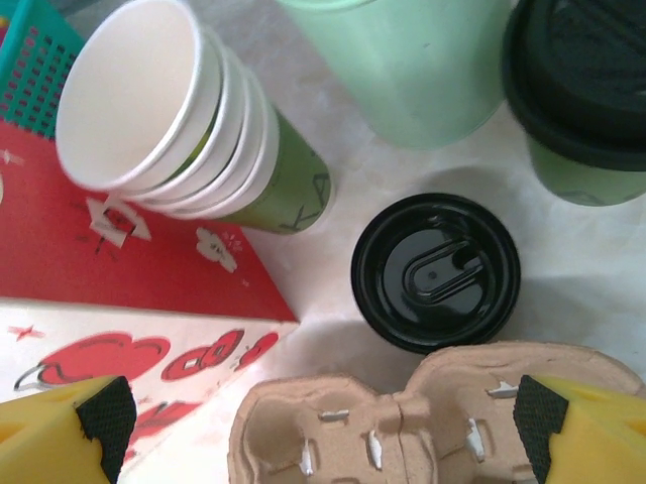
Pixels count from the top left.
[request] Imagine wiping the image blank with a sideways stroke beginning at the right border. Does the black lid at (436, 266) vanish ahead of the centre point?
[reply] yes
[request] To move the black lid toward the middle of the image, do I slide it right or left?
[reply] left
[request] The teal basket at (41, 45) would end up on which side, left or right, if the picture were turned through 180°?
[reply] right
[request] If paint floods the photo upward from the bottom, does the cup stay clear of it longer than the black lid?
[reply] yes
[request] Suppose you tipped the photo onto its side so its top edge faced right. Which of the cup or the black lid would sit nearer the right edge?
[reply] the cup
